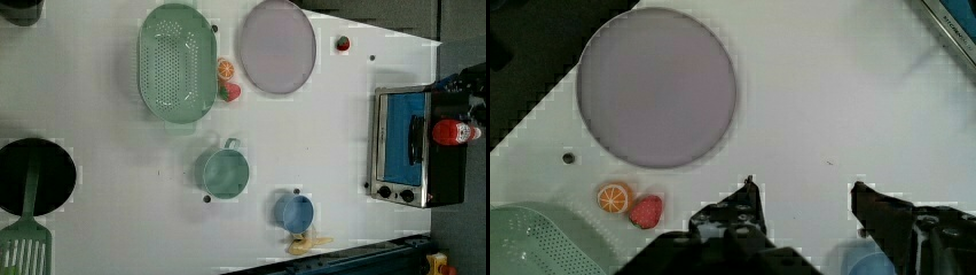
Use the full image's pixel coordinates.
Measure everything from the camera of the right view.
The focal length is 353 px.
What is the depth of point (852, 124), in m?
0.53
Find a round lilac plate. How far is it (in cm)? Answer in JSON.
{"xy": [657, 86], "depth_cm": 50.4}
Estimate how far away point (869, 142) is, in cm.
53.6
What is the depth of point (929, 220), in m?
0.12
